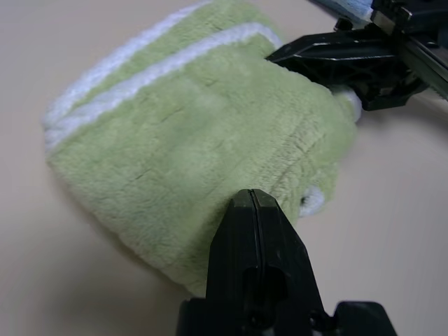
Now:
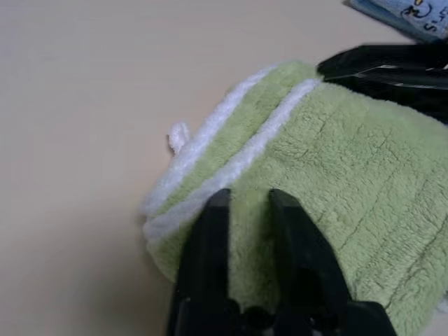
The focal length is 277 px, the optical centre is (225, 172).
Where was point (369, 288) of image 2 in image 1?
hidden
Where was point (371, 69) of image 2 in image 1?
moved
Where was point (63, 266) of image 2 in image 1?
out of view
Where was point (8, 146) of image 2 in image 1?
out of view
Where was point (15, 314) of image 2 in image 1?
out of view
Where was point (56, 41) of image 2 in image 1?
out of view
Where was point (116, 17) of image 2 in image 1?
out of view
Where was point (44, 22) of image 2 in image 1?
out of view
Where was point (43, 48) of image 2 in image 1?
out of view
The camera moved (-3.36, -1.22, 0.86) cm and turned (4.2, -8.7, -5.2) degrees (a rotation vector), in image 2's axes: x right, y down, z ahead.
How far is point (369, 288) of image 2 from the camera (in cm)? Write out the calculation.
Match in image 1: hidden, so can't triangulate
Estimated depth: about 14.7 cm
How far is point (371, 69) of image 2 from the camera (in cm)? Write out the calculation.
Match in image 1: it moved, so can't triangulate
Estimated depth: about 16.9 cm
